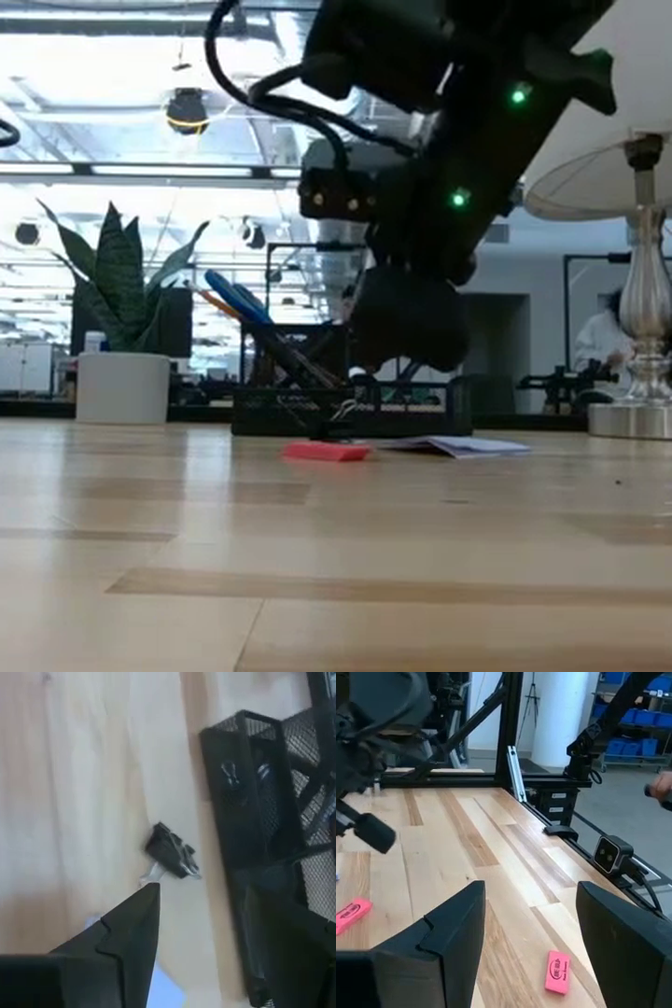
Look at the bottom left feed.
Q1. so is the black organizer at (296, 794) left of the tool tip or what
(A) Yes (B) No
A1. (B)

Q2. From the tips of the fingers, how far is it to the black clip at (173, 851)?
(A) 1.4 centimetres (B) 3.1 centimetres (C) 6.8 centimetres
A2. (C)

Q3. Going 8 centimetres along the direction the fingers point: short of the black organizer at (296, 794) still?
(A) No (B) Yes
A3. (B)

